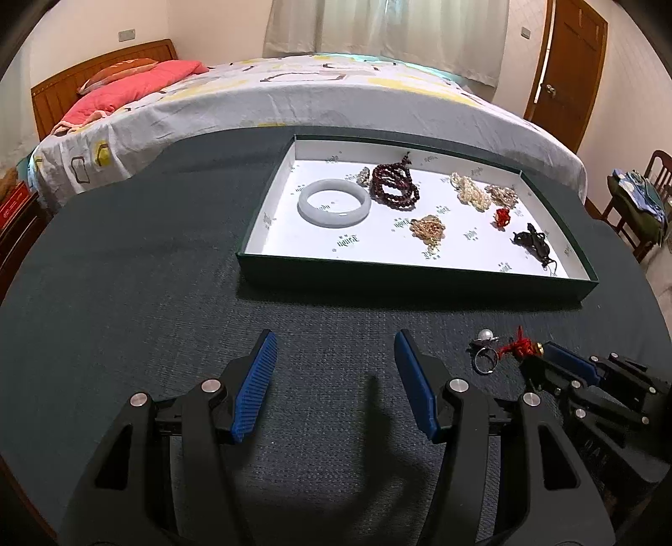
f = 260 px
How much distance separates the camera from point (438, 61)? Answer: 47.7 in, roughly.
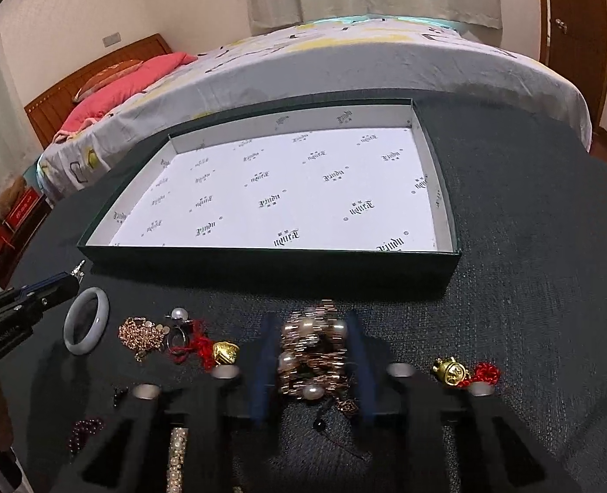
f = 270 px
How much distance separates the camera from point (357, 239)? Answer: 6.8 in, roughly.
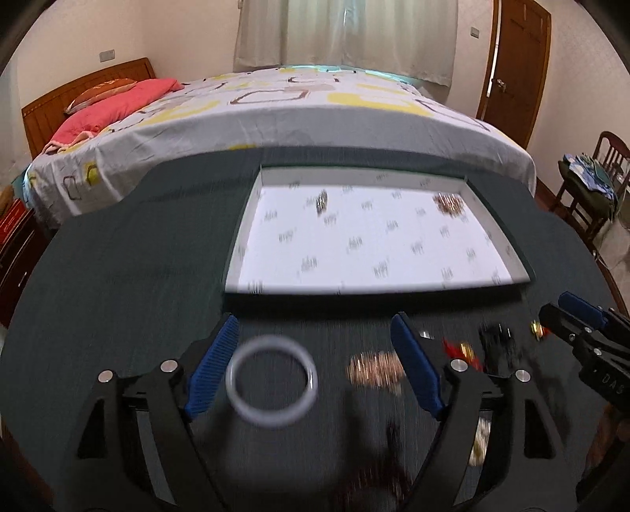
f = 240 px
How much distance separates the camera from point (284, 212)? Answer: 11.8 in, roughly.
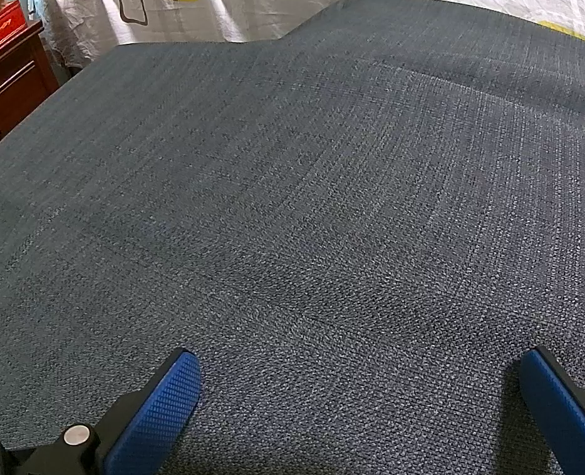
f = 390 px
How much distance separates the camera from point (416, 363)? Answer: 4.2 in, roughly.
